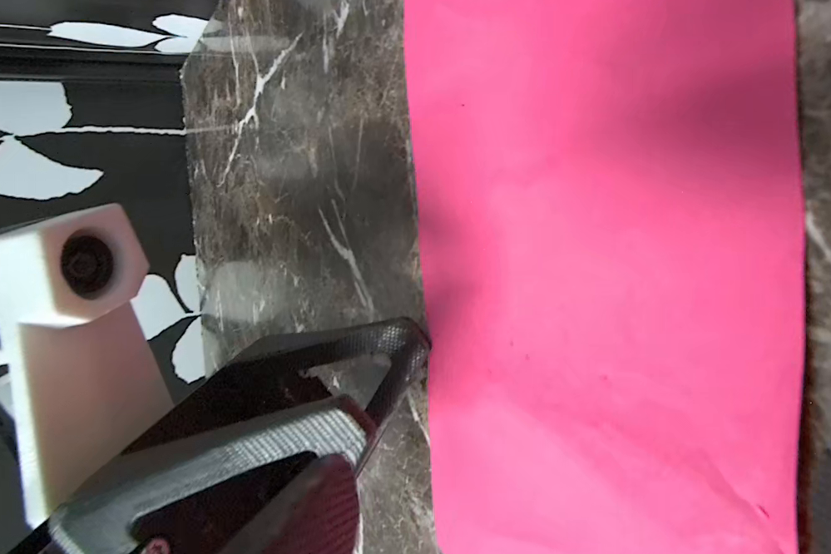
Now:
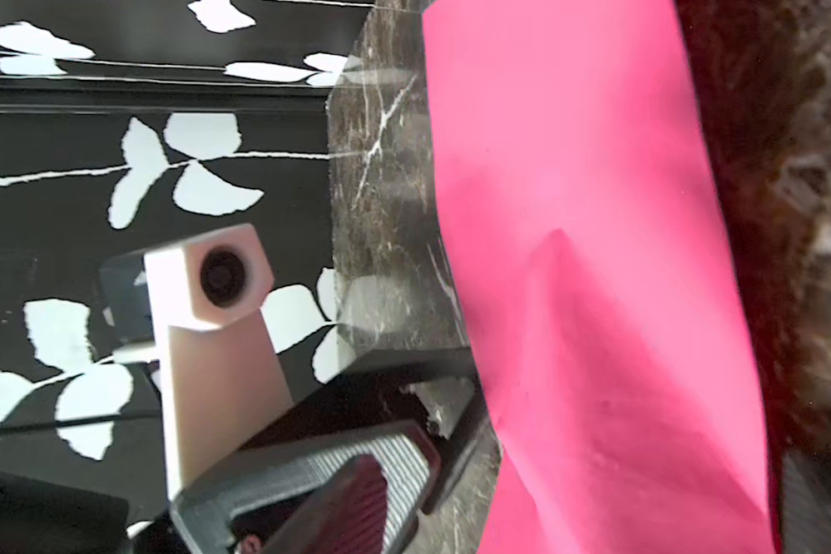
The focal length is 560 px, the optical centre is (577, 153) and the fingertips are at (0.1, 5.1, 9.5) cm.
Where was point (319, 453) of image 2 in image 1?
[239, 440]
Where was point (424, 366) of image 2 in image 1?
[333, 345]
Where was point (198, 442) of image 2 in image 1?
[64, 454]
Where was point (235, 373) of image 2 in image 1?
[104, 373]
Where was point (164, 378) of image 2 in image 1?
[15, 386]
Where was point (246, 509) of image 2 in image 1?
[149, 511]
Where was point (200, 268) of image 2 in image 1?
[60, 255]
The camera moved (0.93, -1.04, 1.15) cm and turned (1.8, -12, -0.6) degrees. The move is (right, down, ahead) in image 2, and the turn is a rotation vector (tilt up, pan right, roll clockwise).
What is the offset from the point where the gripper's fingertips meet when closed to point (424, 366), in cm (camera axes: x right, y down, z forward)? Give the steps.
Same point in image 1: (333, 345)
Lens distortion: small, but non-square pixels can throw off triangulation
Depth by eye ≈ 22.8 cm
Right of the camera ≈ -6.2 cm
Down from the camera ≈ 8.1 cm
From the fingertips = (right, down, depth) − fingertips = (-6.2, 8.1, 22.8) − (0.1, 5.1, 9.5) = (-6.3, 3.0, 13.3) cm
Would closing now pinch that exact spot? no
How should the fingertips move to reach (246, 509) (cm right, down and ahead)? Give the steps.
Same point in image 1: (149, 511)
Lens distortion: small
Without the rotation = (149, 511) rotated by (-1.8, 12, 0.6) degrees = (302, 487)
Disparity in x = 302 − 246 = 56 px
Pixels from centre = 302 − 577 = -275 px
Depth = (focal length × move right − pixels from centre × move ahead) ÷ disparity = (560 × 0.93 − (-275) × 1.15) ÷ 56 = (520.8 − (-316.25)) ÷ 56 = 837.05 ÷ 56 = 14.9 cm
Right of the camera ≈ -8.8 cm
Down from the camera ≈ 8.8 cm
From the fingertips = (right, down, depth) − fingertips = (-8.8, 8.8, 14.9) − (0.1, 5.1, 9.5) = (-8.9, 3.7, 5.4) cm
Would closing now pinch that exact spot? no
